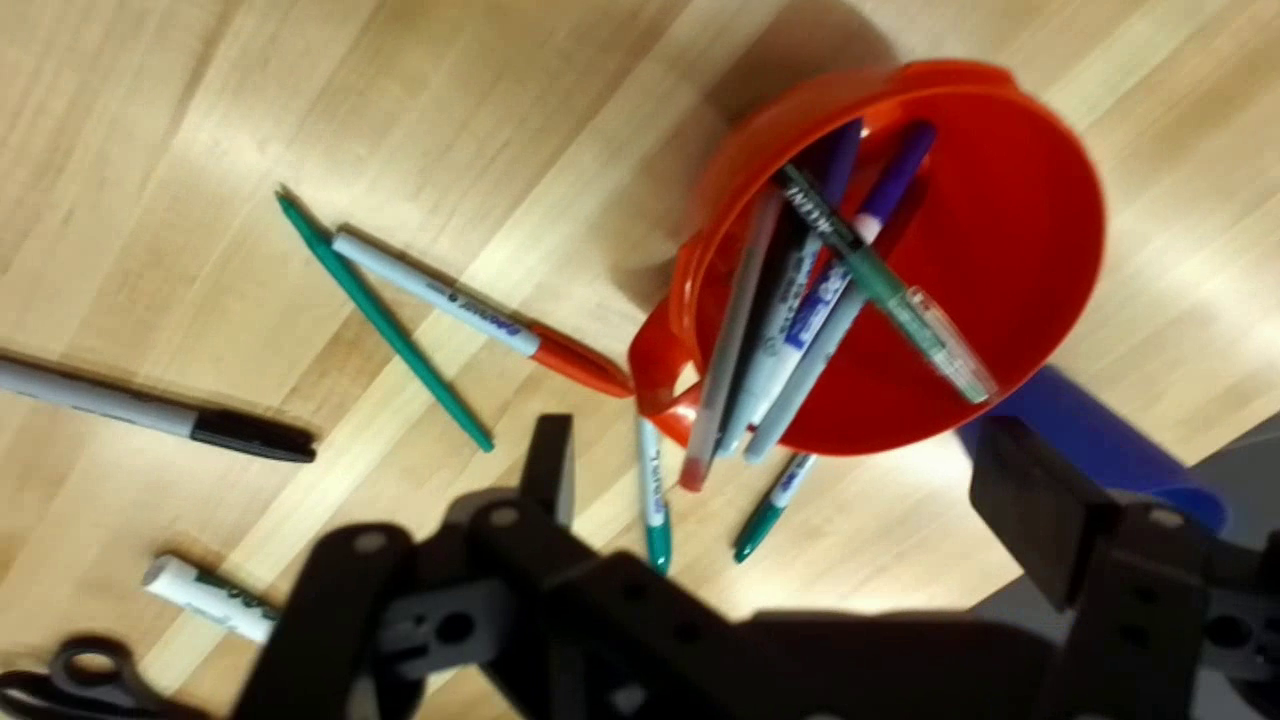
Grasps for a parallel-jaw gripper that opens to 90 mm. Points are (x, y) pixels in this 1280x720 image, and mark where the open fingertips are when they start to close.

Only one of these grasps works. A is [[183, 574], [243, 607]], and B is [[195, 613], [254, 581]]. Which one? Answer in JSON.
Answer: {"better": "B", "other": "too_narrow"}

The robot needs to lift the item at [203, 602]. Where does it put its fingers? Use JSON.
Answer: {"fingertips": [[134, 554], [278, 627]]}

